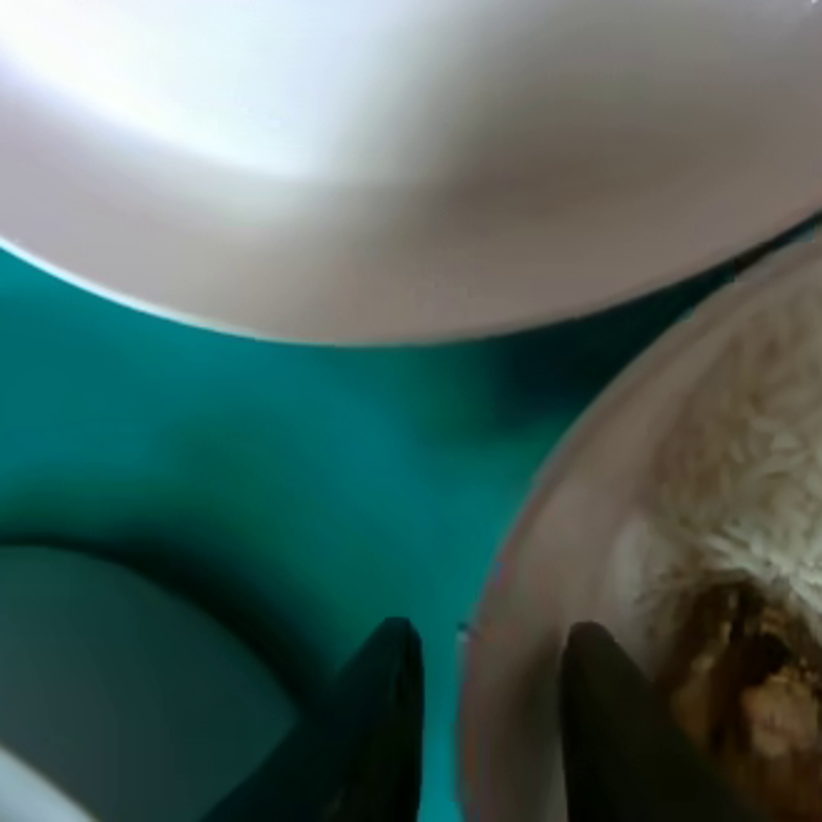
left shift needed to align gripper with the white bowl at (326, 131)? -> yes
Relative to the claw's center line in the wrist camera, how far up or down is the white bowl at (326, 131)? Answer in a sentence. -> Move 2 in up.
